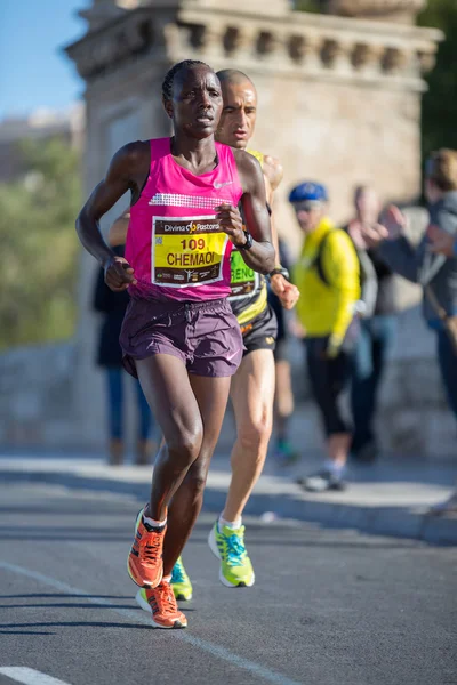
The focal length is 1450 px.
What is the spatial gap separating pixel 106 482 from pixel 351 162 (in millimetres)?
10014

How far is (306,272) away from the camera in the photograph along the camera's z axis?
35.0 feet

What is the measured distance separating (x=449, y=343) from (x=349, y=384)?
559 centimetres

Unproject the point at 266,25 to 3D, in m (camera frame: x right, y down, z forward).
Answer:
(0.53, -4.40, 20.17)

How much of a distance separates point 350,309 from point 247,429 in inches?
176

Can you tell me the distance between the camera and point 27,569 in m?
7.05

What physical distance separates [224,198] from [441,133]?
4099 centimetres

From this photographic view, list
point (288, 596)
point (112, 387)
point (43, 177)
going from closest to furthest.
point (288, 596) → point (112, 387) → point (43, 177)

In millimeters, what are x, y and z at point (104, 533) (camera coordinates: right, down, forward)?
(-750, 1157, 8789)

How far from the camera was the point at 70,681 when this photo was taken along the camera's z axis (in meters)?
4.50

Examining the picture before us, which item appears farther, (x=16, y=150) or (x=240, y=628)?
(x=16, y=150)

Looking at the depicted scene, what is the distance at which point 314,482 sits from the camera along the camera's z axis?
34.7 ft

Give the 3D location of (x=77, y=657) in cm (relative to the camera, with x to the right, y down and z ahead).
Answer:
(-51, 106, 489)

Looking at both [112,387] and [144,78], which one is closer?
[112,387]

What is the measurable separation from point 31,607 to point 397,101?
1686 centimetres

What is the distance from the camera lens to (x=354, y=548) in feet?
26.9

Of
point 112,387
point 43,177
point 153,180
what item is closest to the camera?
point 153,180

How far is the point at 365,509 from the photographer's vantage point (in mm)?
9438

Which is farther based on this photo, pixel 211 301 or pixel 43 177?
pixel 43 177

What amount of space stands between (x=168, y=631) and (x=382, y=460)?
870 cm

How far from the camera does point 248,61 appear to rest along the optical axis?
20.0m

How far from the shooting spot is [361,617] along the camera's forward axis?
19.1 feet

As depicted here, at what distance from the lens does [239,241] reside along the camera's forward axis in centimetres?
530
